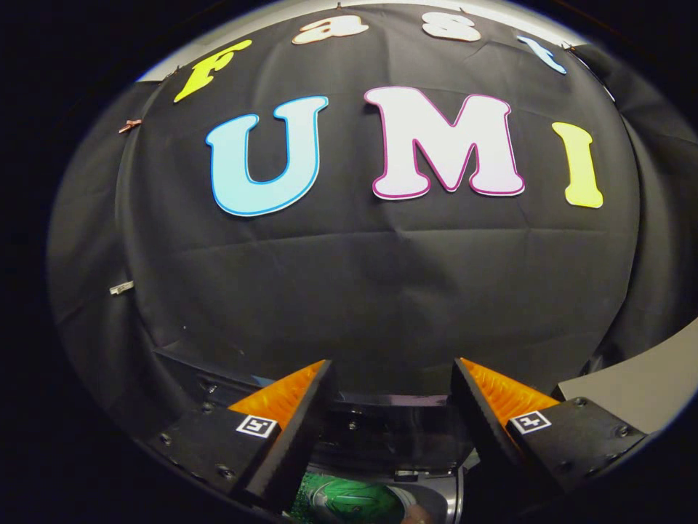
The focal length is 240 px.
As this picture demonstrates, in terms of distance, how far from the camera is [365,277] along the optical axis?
1.689 feet

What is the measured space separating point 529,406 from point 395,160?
49.8cm

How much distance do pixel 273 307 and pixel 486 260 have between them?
52.0 centimetres

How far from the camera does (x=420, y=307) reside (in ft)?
1.693

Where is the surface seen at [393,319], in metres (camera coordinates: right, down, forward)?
(0.101, 0.154, 0.531)

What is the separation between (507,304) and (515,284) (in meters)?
0.063

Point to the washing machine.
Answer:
(390,437)

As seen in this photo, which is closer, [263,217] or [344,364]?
[263,217]

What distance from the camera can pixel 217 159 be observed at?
0.482 meters

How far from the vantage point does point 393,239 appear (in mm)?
488

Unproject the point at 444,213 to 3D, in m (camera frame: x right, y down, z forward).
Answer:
(0.197, -0.120, 0.462)

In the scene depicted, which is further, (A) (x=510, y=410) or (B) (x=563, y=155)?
(B) (x=563, y=155)

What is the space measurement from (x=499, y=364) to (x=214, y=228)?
34.96 inches

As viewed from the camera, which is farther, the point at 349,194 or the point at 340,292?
the point at 340,292

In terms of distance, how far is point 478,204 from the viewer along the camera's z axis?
449 millimetres

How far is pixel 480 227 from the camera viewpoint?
45.9 cm

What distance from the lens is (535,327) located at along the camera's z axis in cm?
48.9

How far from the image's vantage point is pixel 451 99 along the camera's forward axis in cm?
39.0
